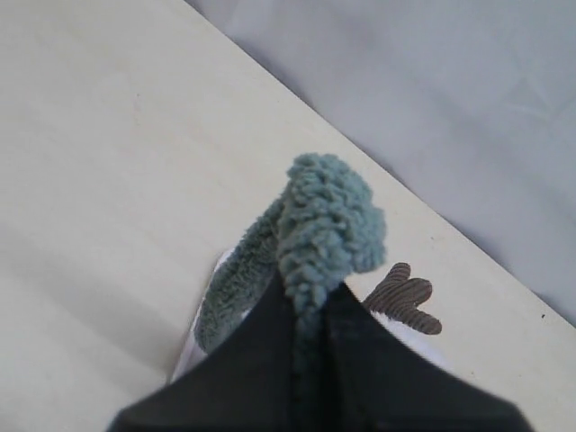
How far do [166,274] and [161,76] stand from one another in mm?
216

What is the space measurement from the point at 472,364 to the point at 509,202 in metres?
0.193

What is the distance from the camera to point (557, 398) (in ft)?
1.749

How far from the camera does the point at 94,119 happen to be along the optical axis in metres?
0.405

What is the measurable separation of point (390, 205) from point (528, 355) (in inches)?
9.66

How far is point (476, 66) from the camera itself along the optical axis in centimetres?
44.1

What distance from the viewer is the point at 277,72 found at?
1.814ft

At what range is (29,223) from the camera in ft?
1.111

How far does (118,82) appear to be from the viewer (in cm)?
43.6

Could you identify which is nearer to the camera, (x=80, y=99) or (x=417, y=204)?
(x=80, y=99)

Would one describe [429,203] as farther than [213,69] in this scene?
Yes

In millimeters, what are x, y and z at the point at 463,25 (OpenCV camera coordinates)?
(166, -162, 421)

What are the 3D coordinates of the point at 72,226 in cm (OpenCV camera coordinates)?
(-16.9, 2.2, 35.3)

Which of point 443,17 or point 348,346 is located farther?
point 443,17

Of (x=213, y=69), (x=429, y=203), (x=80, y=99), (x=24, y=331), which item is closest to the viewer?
(x=24, y=331)

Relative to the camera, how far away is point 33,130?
0.373 metres

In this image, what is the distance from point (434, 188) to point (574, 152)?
0.514ft

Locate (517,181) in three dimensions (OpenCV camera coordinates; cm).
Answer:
(26.1, -1.9, 50.8)

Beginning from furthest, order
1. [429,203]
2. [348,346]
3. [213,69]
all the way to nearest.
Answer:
1. [429,203]
2. [213,69]
3. [348,346]

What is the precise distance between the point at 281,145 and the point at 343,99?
0.329ft

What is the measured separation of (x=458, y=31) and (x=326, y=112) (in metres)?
0.183

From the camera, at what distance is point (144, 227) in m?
0.381

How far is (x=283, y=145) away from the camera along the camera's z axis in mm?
507
